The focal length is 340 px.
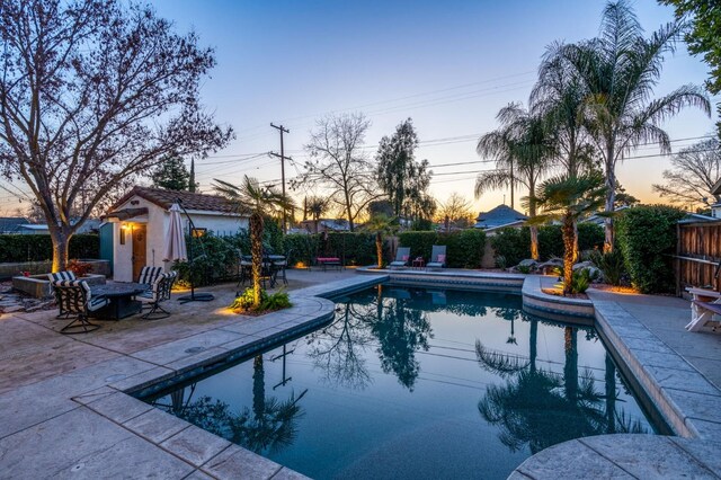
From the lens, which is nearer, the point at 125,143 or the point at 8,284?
the point at 125,143

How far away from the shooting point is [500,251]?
1562 centimetres

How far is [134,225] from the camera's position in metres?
12.1

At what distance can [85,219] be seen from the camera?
9680 millimetres

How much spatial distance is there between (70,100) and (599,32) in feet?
54.9

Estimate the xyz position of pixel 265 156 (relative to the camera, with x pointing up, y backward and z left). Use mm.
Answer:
(5761, -23078, 6534)

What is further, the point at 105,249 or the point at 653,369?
the point at 105,249

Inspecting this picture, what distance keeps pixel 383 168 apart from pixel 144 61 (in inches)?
676

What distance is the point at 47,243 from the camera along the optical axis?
52.7 feet

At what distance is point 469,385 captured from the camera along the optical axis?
476 centimetres

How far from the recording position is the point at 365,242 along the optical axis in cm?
1823

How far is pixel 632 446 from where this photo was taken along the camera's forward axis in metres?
2.69

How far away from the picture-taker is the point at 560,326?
7594 mm

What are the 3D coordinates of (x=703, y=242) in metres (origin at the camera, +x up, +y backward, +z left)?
(-0.06, -7.38, -7.53)

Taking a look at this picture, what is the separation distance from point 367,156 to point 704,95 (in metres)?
16.8

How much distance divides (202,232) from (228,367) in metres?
8.26

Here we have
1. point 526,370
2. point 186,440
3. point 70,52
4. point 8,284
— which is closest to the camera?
point 186,440

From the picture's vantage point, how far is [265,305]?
7707 millimetres

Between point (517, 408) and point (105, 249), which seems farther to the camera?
point (105, 249)

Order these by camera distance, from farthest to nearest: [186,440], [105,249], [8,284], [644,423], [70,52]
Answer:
1. [105,249]
2. [8,284]
3. [70,52]
4. [644,423]
5. [186,440]

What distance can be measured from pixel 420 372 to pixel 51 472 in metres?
4.28

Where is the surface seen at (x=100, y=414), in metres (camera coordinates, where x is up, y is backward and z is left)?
(-1.69, -3.27, 2.52)

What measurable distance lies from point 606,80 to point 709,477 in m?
13.5
